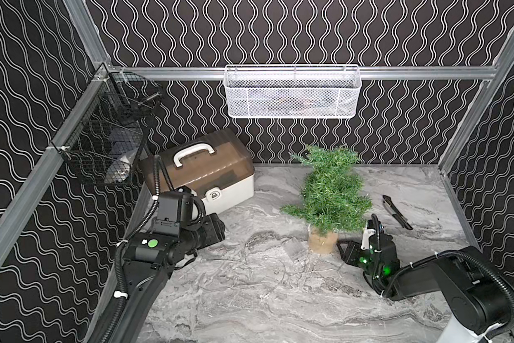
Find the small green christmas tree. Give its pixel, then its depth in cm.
(333, 201), 76.1 cm
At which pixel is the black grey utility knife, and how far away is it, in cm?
(389, 206), 108.7 cm
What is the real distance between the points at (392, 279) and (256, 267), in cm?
41.5
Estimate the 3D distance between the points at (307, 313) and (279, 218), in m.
0.332
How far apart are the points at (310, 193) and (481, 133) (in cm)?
70.0
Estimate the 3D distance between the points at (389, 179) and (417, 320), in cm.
52.7
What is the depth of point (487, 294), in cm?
49.5
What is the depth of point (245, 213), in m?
1.088
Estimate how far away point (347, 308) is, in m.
0.878
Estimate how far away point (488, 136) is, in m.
1.011
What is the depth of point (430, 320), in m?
0.858
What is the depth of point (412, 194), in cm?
115.2
